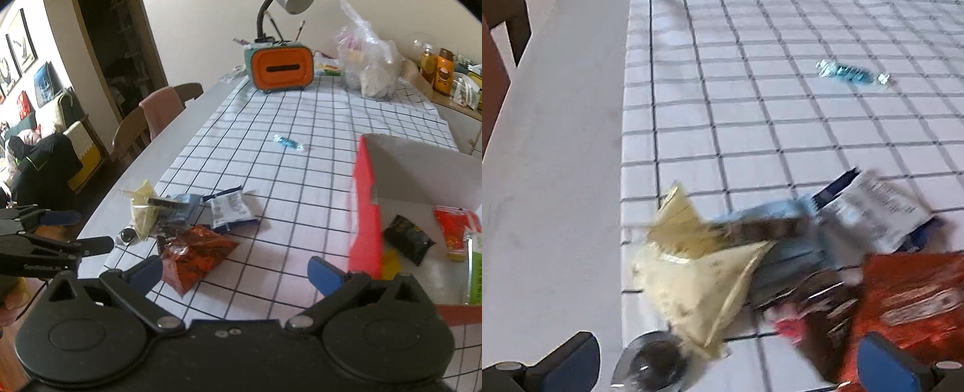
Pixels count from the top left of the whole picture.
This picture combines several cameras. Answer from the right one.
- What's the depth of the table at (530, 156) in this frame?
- 36.9 centimeters
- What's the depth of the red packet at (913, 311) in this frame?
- 21.4 centimeters
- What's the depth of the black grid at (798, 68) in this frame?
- 46.6 centimeters
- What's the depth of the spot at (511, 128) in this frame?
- 39.8 centimeters
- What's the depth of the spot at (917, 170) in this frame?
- 35.7 centimeters
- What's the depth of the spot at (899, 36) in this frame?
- 53.6 centimeters
